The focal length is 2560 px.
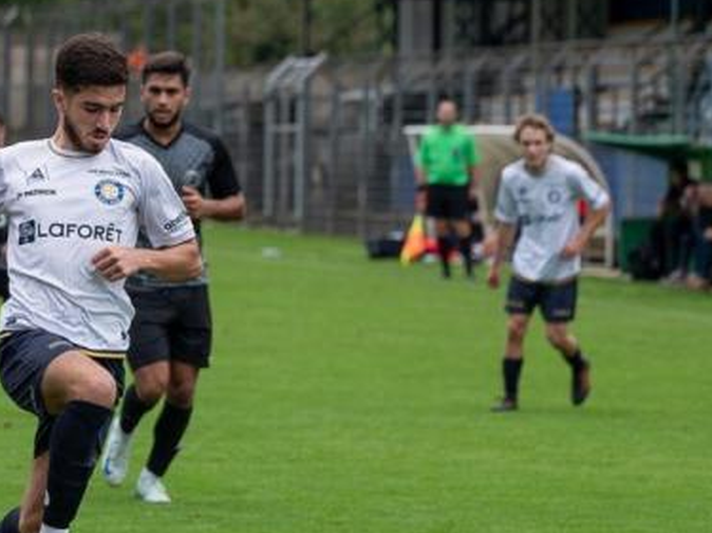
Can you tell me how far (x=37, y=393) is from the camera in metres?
8.54

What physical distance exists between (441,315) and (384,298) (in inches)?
89.7

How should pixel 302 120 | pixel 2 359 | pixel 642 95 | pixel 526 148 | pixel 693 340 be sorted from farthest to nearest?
pixel 302 120
pixel 642 95
pixel 693 340
pixel 526 148
pixel 2 359

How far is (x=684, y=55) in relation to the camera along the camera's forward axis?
33.2m

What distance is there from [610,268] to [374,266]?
3163mm

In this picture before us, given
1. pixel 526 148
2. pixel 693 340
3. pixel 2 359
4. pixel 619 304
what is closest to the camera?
pixel 2 359

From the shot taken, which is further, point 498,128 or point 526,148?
point 498,128

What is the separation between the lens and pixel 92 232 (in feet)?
28.3

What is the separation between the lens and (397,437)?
1528 centimetres

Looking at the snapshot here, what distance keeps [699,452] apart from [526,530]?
339cm

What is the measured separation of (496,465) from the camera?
13950mm

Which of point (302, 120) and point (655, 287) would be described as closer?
point (655, 287)

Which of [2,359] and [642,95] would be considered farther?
[642,95]

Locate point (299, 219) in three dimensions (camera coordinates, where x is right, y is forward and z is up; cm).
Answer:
(-93, 4180, 77)

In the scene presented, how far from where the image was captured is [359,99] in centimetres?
4061

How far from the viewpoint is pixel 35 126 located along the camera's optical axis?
5139 cm

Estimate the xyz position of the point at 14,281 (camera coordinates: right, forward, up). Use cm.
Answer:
(-117, 879, -5)

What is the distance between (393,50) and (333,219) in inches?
291

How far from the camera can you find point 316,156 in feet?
136

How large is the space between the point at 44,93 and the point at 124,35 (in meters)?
4.55

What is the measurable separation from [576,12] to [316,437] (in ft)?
105

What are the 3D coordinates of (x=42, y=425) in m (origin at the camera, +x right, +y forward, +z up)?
(-1.07, 8.72, -0.54)

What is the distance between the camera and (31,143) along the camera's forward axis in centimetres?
896
